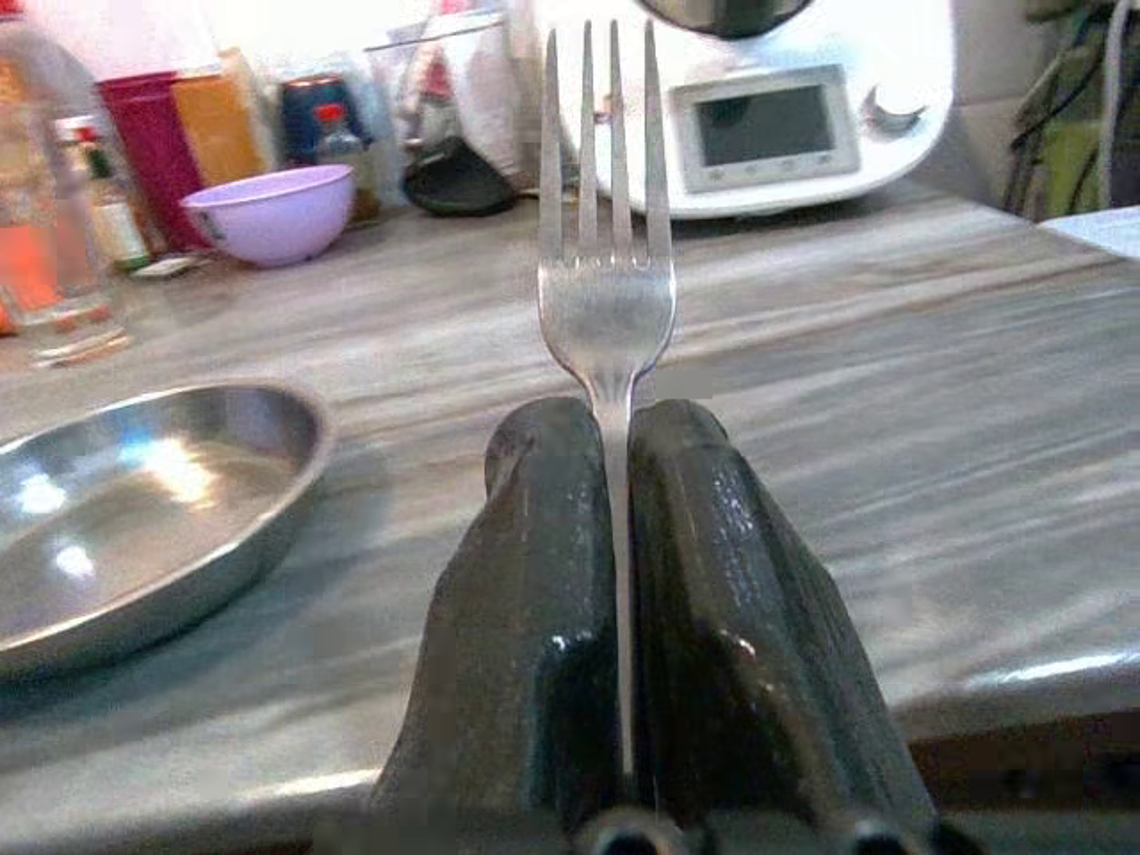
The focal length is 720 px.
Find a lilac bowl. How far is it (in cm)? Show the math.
Position in the image: (278, 218)
Endpoints: (204, 233), (351, 204)
Apparent span = √((351 − 204)² + (233 − 204)²) = 150 px
True span ≈ 11.9 cm
Depth = focal length × true span ÷ apparent span = 720 × 11.9 ÷ 150 = 57.1 cm
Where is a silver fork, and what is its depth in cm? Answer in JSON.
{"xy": [608, 303], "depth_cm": 12.3}
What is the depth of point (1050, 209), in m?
0.698
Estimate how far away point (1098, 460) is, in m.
0.220
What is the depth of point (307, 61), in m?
0.691
